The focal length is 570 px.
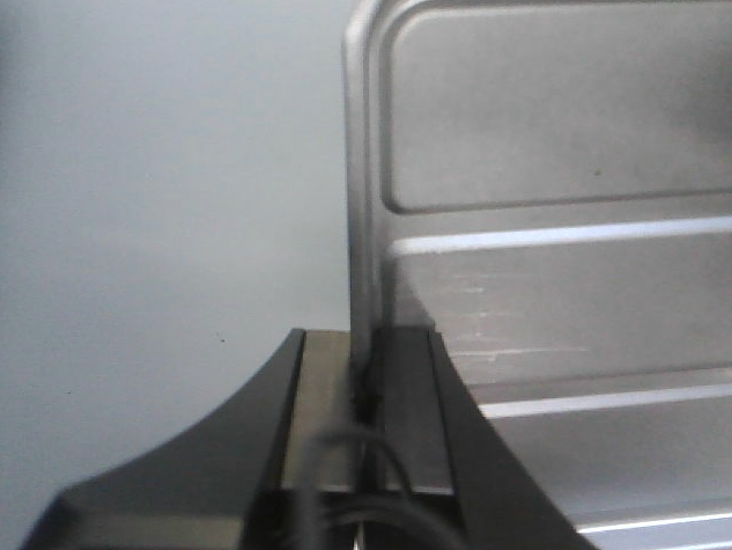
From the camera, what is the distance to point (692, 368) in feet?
0.435

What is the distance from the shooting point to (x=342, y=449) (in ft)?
0.277

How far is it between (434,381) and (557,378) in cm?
4.6

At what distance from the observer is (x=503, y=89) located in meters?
0.107

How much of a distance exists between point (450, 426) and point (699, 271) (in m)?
0.075

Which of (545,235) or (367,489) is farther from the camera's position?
(545,235)

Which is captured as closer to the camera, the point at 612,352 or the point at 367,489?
the point at 367,489

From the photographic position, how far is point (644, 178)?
118mm

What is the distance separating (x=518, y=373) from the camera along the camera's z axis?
129 millimetres

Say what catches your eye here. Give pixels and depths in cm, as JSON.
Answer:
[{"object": "silver tray", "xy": [551, 297], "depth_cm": 12.2}]

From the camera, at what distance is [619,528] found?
14.6 centimetres

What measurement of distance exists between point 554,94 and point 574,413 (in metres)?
0.069

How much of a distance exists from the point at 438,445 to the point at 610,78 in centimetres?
7.8

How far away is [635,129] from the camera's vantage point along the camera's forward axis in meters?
0.115

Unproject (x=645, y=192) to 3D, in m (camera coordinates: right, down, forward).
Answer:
(0.057, -0.017, 0.119)

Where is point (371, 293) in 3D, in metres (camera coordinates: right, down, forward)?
(0.001, 0.004, 0.109)

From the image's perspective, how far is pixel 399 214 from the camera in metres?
0.111
